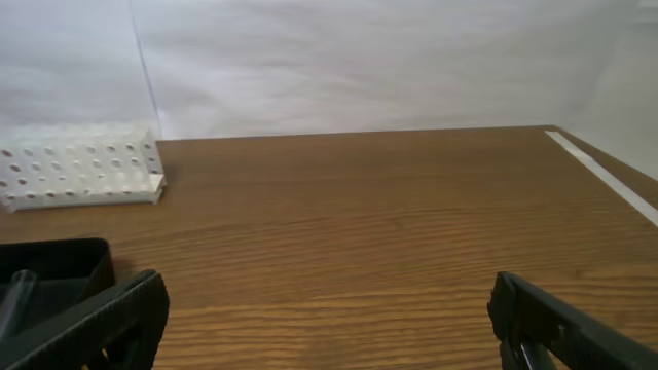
Along the camera's viewing axis, the white perforated plastic rack at 81,170 is 413 mm out.
Looking through the camera, point 350,138 is about 625 mm away.
Depth-wise, of point 83,78 and point 528,144, the nearer is point 83,78.
In this image, the depth of point 93,68 is roughly 526 mm.
Point 571,141 sits 629 mm from the camera.
